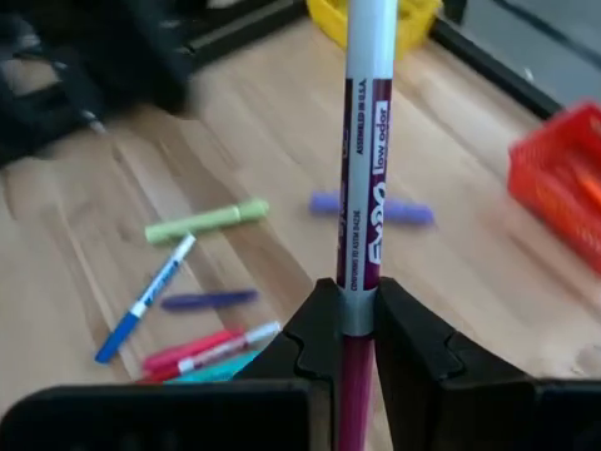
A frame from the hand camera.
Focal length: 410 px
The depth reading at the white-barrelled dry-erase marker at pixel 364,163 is 8.7cm.
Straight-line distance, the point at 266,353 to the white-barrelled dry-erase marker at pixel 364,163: 4.4cm.
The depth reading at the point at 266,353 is 6.7cm.
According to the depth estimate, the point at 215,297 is 37.5cm from the camera.
